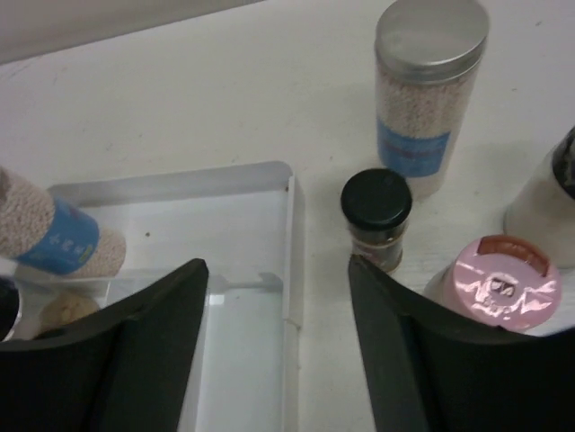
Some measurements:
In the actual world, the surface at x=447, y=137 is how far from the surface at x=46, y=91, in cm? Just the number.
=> 55.0
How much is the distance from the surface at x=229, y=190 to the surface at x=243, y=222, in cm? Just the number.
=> 3.7
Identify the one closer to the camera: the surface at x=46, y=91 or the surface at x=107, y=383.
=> surface at x=107, y=383
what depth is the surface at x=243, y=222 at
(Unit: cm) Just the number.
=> 33.6
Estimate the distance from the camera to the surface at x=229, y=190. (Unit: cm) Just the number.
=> 34.9
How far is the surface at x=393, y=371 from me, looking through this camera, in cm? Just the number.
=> 8.8
